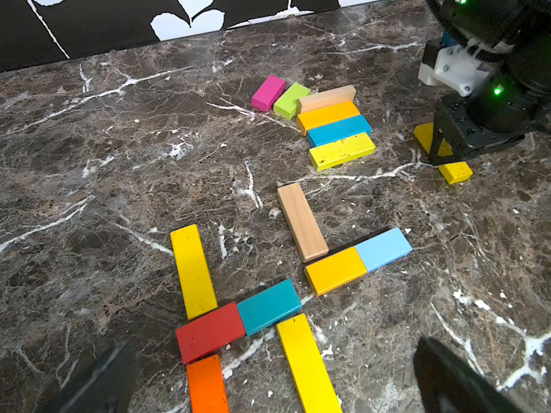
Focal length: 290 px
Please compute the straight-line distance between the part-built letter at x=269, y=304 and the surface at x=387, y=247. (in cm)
roughly 14.3 cm
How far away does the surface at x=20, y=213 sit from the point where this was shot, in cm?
Roughly 33.4 cm from the viewpoint.
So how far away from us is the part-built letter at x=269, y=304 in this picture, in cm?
28.8 cm.
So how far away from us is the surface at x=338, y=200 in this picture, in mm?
366 mm, roughly.
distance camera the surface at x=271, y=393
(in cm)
26.8 cm, roughly.
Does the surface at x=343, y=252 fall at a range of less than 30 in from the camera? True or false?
True.
